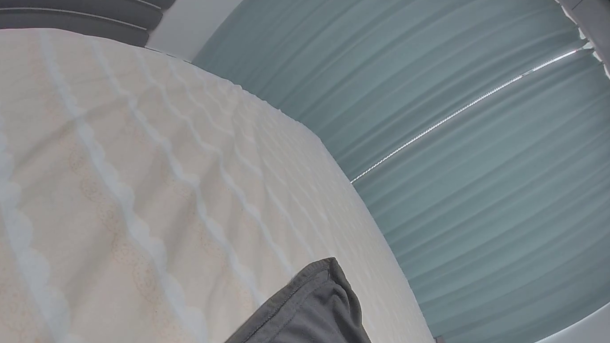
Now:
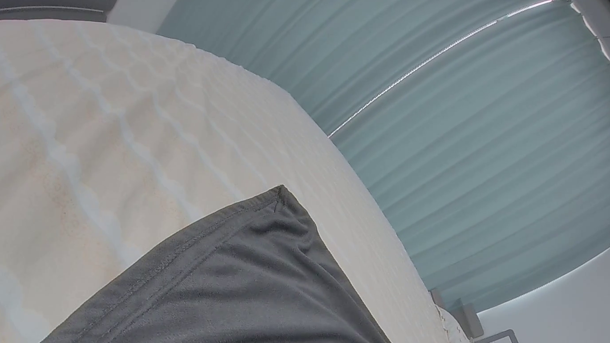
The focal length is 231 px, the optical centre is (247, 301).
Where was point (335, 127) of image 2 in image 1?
[357, 174]
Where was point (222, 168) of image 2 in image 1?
[280, 245]
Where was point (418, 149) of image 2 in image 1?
[435, 201]
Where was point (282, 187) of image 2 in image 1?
[332, 261]
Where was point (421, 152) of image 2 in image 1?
[438, 204]
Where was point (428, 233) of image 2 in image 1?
[438, 283]
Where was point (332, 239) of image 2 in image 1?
[361, 307]
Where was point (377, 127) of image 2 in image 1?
[398, 176]
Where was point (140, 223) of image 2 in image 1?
[223, 319]
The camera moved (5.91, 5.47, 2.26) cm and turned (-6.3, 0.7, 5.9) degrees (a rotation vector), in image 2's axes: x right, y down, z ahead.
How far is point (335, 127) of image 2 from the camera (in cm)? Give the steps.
Match in image 1: (357, 174)
Lens distortion: too large to triangulate
Depth by eye ≈ 119.6 cm
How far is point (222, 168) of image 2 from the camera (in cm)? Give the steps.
Match in image 1: (280, 245)
Lens distortion: too large to triangulate
Depth by eye ≈ 25.4 cm
